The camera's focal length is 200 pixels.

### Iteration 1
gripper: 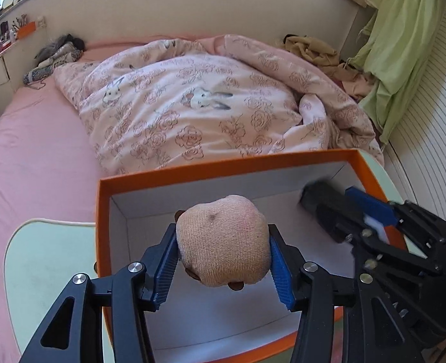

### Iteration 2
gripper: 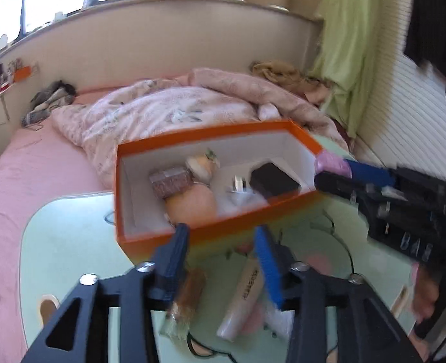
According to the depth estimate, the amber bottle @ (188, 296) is 14 cm from the camera.
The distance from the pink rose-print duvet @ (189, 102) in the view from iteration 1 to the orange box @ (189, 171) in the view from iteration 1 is 18 cm.
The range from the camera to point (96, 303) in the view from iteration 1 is 6 cm.
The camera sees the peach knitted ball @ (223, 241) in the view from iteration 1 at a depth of 9 cm.
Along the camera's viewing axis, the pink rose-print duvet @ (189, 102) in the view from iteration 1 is 28 cm out.
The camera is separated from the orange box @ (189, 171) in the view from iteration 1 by 14 cm.
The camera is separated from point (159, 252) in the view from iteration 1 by 9 cm.
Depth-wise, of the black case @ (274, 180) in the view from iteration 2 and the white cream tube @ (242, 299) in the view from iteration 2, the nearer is the white cream tube.
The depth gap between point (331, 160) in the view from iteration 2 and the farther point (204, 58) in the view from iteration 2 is 88 cm.
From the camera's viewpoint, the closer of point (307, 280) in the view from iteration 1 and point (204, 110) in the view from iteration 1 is point (307, 280) in the view from iteration 1.
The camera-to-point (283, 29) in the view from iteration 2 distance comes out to 92 cm.
